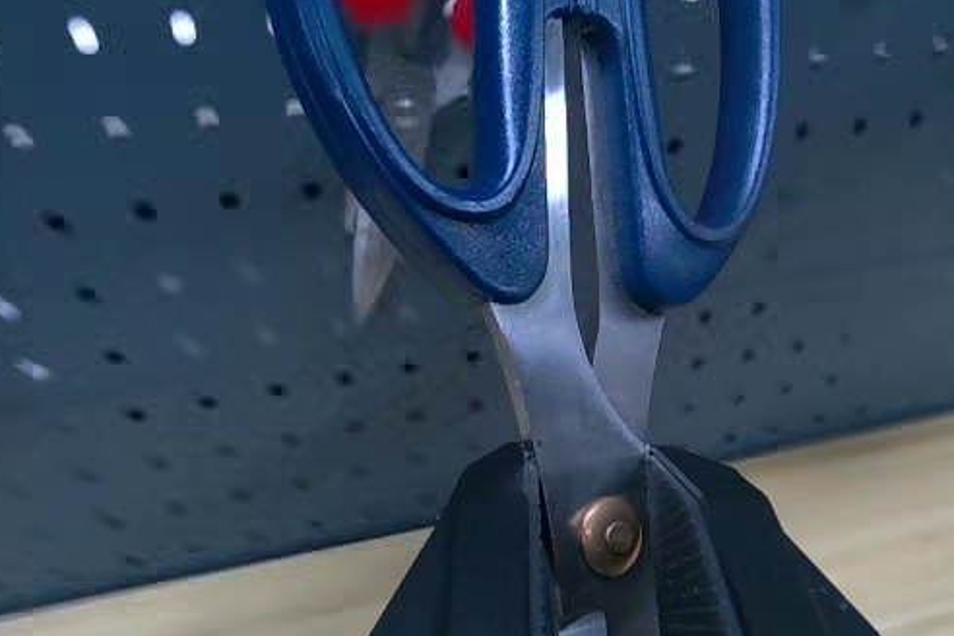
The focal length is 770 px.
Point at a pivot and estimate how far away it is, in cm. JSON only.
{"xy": [607, 532], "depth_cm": 9.6}
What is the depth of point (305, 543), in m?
0.340
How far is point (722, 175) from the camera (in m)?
0.111
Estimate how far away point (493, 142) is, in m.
0.090
